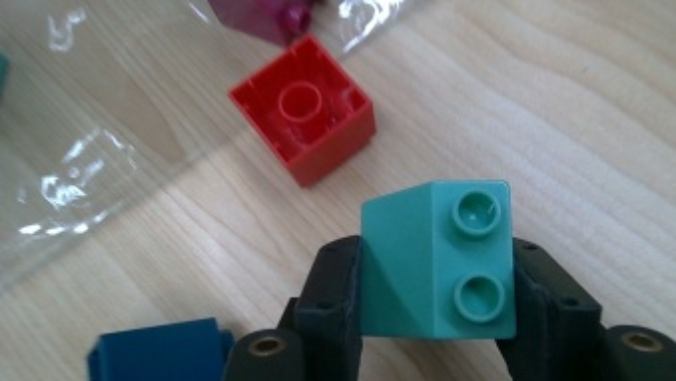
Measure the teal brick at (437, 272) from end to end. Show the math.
True span ≈ 2.7 cm
Edges: (437, 182), (437, 338)
Apparent span = 338 - 182 = 156 px
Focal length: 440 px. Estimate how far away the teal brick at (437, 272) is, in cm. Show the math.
Distance from the camera = focal length · true span / apparent span = 440 · 2.7 / 156 = 7.6 cm
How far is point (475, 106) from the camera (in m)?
0.148
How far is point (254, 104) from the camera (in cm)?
13.1
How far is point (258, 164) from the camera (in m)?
0.148
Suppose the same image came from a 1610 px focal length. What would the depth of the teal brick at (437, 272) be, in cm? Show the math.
Distance from the camera = focal length · true span / apparent span = 1610 · 2.7 / 156 = 27.9 cm
